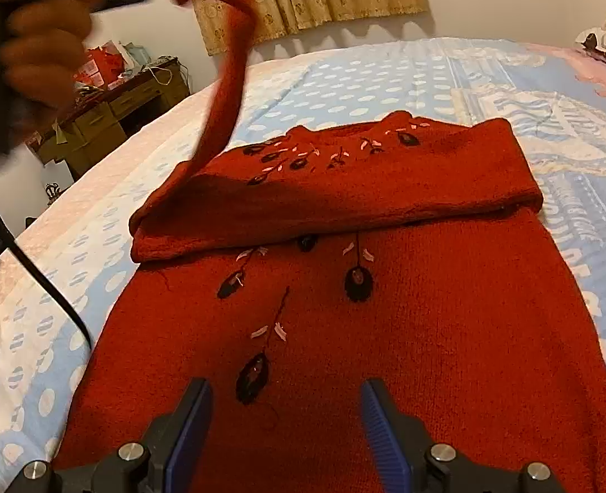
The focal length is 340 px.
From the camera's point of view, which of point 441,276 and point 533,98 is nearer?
point 441,276

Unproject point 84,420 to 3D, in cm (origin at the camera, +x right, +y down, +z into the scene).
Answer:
(-16.7, 12.6, 19.6)

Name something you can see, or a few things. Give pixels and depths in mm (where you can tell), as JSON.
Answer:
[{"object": "red sleeve", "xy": [224, 80]}, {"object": "black cable", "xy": [47, 285]}, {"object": "sweater", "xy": [318, 359], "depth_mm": 184}, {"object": "embroidered neckline", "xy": [336, 148], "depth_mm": 408}]

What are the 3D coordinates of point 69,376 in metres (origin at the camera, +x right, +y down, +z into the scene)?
(-0.215, 0.112, 0.243)

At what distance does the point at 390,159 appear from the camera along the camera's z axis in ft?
1.120

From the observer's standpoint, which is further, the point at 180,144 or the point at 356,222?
the point at 180,144

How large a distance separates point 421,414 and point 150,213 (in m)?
0.324

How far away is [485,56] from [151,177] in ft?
2.806

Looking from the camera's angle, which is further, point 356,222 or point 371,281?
point 356,222

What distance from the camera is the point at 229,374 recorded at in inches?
7.60

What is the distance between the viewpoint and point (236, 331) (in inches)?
8.60

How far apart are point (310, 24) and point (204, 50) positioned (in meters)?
0.863

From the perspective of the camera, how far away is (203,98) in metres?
1.060

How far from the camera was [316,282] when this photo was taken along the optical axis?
0.761 feet

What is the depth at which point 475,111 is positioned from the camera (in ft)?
1.385

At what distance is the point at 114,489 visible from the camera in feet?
0.174

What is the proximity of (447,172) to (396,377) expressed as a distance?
0.207 m

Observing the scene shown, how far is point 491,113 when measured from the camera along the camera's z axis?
1.347 ft
